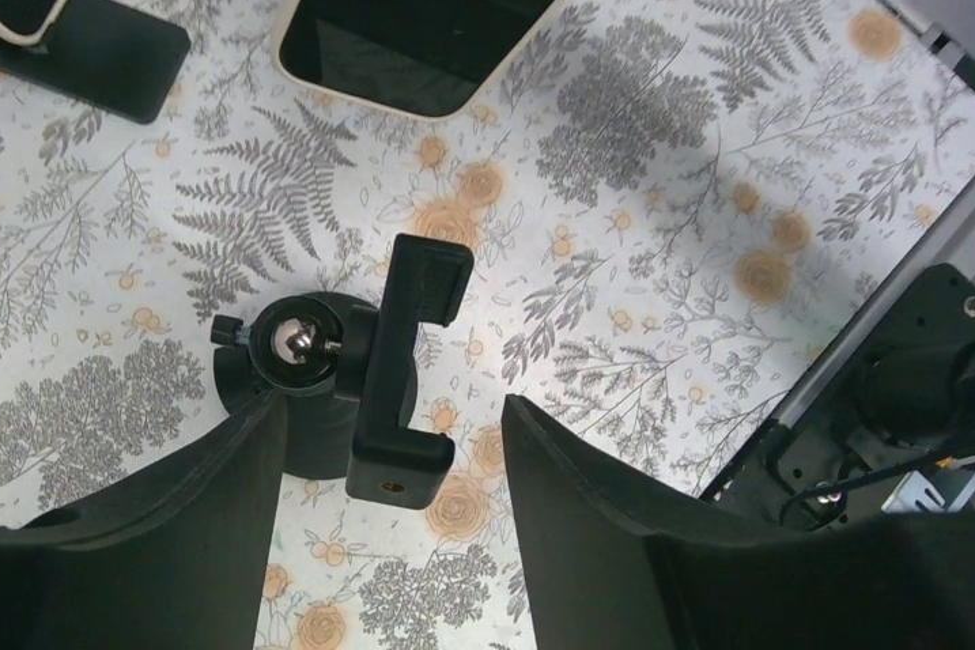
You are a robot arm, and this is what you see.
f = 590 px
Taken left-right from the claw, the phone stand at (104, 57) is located 0.192 m left.
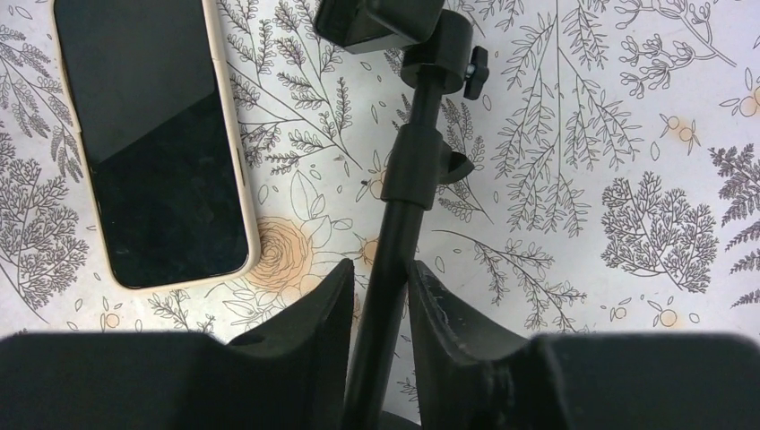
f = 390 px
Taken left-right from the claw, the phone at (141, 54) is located 0.115 m left.
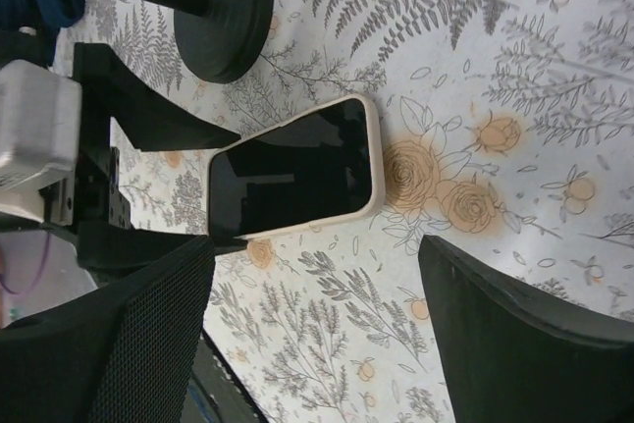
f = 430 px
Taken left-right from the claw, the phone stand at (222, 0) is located 0.072 m left.
